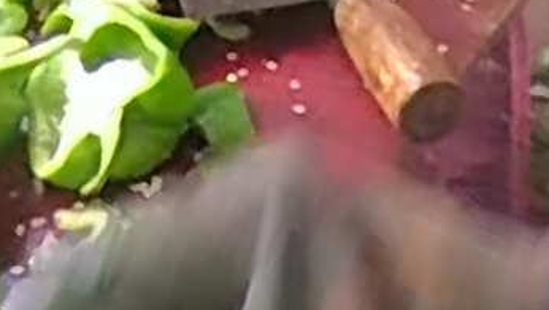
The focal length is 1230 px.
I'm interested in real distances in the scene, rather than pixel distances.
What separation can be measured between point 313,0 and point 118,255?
1.103 ft

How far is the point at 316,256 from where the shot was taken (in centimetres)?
21.7

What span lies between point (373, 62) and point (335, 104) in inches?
1.18

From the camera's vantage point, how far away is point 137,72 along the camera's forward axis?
484 mm

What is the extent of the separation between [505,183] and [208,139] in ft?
0.567

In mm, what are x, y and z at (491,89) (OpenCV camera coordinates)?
(100, -30, 565)

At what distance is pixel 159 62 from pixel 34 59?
0.171 ft

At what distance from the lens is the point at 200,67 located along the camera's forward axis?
557mm

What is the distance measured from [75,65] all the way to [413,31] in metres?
0.141

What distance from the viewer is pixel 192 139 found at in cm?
49.7

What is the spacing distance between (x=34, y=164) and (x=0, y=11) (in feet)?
0.339

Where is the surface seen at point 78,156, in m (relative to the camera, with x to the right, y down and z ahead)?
(-0.075, 0.001, 0.475)

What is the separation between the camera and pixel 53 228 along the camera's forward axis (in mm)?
481

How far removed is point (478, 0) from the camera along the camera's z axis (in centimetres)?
56.0

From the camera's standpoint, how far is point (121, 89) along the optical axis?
482 mm

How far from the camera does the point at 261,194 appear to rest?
8.64 inches

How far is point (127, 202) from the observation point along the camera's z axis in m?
0.483

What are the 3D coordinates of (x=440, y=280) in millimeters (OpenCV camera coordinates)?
(31, 23, 229)
